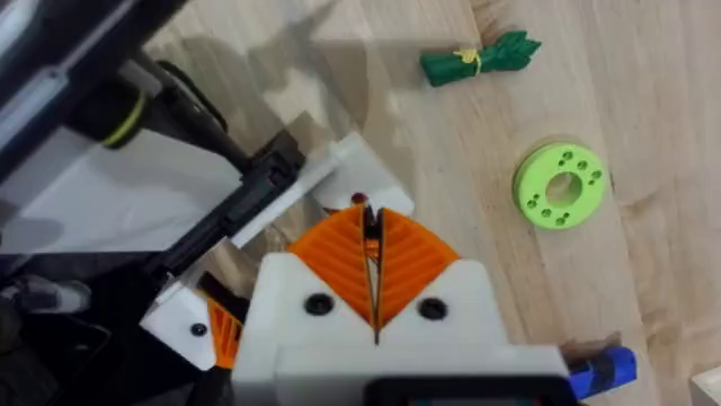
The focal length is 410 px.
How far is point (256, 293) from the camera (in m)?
0.142
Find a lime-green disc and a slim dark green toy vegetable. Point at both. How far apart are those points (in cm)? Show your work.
Lime-green disc: pixel (559, 179), depth ≈ 42.4 cm
Slim dark green toy vegetable: pixel (504, 55), depth ≈ 36.1 cm
Gap in the image plane ≈ 13.2 cm
Depth gap = 42.4 − 36.1 = 6.3 cm
Total distance = √(gap in the image plane² + depth gap²) = √(13.2² + 6.3²) = 14.6 cm
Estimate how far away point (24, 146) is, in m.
0.094
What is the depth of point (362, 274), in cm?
15.9
